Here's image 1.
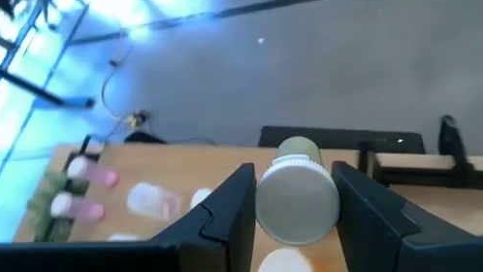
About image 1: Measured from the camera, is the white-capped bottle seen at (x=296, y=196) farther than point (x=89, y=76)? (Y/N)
N.
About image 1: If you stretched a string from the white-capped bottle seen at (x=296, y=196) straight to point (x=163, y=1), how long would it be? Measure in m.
2.632
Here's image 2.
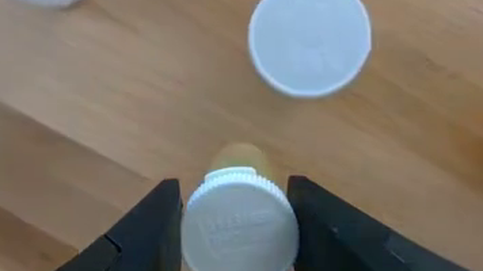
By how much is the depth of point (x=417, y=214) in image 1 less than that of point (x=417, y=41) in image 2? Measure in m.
0.089
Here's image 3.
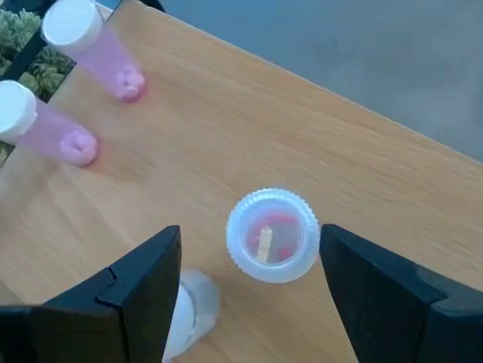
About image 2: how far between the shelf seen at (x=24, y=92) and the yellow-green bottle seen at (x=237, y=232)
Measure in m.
0.114
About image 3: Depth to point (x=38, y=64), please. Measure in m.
0.267
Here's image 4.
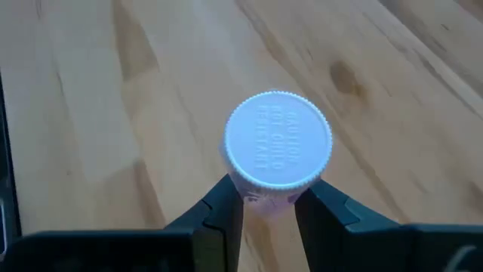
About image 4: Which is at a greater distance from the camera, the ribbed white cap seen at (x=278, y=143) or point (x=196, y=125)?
point (x=196, y=125)
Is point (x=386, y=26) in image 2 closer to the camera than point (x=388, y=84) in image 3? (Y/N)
Y.
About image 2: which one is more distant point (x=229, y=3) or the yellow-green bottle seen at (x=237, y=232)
point (x=229, y=3)
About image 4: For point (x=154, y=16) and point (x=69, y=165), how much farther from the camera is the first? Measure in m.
0.043
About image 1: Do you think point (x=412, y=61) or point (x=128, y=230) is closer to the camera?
point (x=128, y=230)
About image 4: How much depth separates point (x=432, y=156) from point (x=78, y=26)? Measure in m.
0.079
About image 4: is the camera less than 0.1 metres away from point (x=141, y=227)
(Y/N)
N.
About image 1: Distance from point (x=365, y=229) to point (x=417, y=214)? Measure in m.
0.012
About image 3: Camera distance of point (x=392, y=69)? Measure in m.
0.894
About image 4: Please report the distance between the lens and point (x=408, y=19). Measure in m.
0.187
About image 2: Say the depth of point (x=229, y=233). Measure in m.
0.096
